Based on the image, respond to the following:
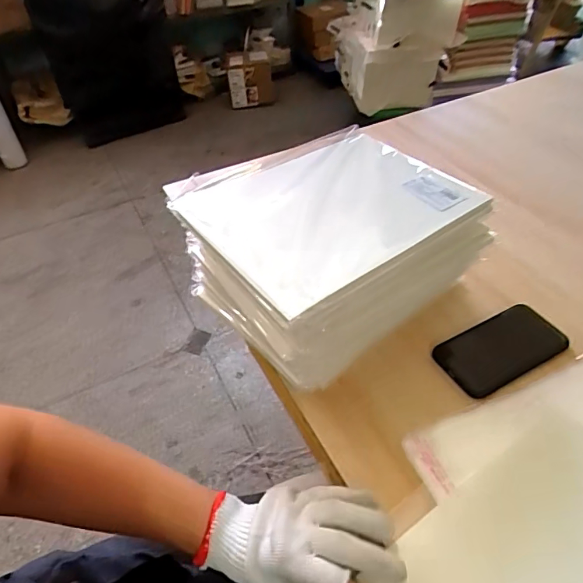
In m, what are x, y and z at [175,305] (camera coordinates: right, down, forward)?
(-0.421, 0.050, 1.702)

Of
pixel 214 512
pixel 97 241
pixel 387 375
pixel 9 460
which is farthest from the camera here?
pixel 97 241

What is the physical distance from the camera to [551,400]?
1.670ft

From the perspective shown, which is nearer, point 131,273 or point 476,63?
point 131,273

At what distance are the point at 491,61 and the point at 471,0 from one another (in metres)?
0.303

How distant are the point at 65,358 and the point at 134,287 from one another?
351mm

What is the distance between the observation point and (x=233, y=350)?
1.547 metres

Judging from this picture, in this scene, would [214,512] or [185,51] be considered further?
[185,51]

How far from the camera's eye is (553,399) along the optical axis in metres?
0.510

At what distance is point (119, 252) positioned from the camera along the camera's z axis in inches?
75.87

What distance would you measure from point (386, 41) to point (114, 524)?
2247mm

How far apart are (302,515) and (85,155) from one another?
2595 mm

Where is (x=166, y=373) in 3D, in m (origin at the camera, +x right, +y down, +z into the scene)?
(-0.403, 0.266, 1.506)

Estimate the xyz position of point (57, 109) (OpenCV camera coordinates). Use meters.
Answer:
(-1.240, -0.962, 2.478)

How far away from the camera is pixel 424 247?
1.441 feet

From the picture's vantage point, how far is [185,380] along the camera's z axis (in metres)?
1.487

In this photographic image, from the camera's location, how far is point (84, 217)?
216.8 centimetres

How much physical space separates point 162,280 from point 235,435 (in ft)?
2.365

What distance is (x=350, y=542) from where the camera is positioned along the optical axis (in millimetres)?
375

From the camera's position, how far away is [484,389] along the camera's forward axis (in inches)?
20.19

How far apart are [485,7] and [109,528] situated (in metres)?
2.383

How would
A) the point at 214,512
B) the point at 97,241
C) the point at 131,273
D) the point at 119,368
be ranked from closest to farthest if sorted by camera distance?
the point at 214,512 < the point at 119,368 < the point at 131,273 < the point at 97,241

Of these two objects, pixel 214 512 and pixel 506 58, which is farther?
pixel 506 58
